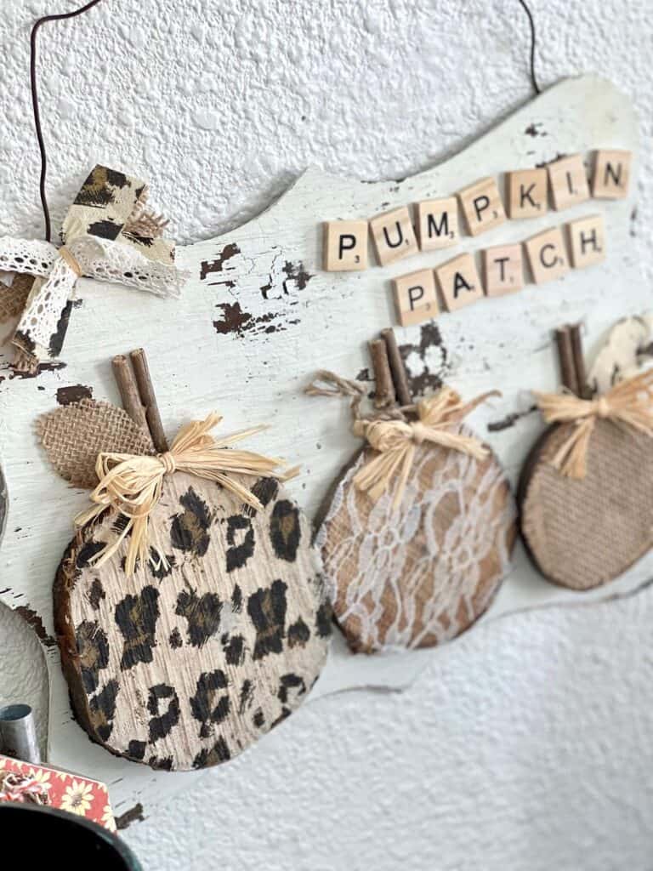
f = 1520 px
> Would the scrabble tile at [481, 207] go between two walls 2 inches apart? Reply YES or NO.
YES
> i need the depth for the burlap leaf at [88, 438]
19 inches
> distance camera the raffia bow at [150, 475]
19 inches
> Is the burlap leaf at [88, 438] small enough across to fit a 2.1 inches opening? Reply YES or NO.
YES
